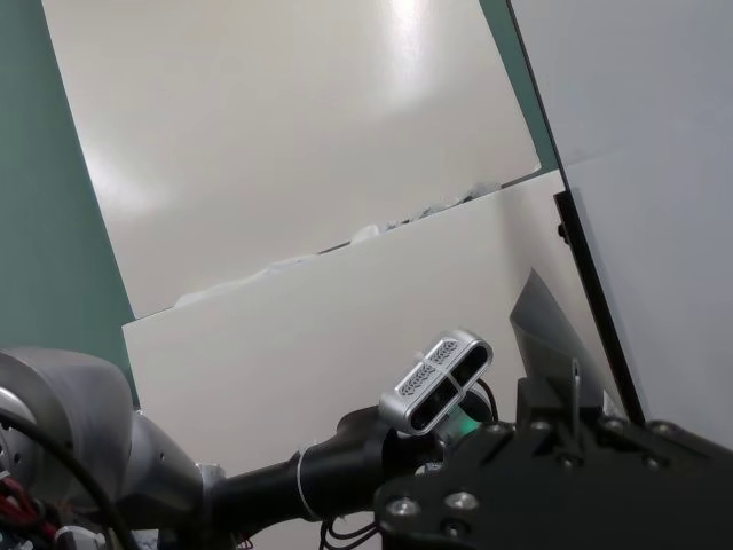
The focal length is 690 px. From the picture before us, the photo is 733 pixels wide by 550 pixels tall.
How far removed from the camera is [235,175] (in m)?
1.27

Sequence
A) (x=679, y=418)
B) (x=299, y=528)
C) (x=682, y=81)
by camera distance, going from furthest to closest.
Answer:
1. (x=299, y=528)
2. (x=679, y=418)
3. (x=682, y=81)

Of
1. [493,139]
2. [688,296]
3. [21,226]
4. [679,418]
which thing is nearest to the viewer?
[688,296]

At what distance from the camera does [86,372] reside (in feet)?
1.59

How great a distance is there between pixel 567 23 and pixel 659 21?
0.18 m

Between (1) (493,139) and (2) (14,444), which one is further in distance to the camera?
(1) (493,139)

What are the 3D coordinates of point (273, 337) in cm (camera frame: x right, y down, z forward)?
(-16.2, 8.3, 108.9)

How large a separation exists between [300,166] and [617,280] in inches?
25.65

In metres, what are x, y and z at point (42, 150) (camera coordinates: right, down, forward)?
(-0.743, -0.298, 1.559)

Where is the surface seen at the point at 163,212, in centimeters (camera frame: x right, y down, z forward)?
(-39.2, -13.2, 127.9)

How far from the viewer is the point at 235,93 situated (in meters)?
1.28

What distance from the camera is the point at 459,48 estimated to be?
48.64 inches

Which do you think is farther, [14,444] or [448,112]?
[448,112]

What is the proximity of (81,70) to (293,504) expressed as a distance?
102.5cm

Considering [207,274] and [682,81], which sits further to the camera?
[207,274]

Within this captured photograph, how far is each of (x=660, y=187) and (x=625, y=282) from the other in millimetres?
205

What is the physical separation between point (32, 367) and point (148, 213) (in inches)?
34.84

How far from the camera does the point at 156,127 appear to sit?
129.2cm

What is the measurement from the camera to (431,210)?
1.12 m

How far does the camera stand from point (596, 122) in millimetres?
672

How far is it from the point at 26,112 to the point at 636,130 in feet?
4.66

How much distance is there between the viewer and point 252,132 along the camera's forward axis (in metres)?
1.27

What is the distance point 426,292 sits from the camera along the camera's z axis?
106.1cm
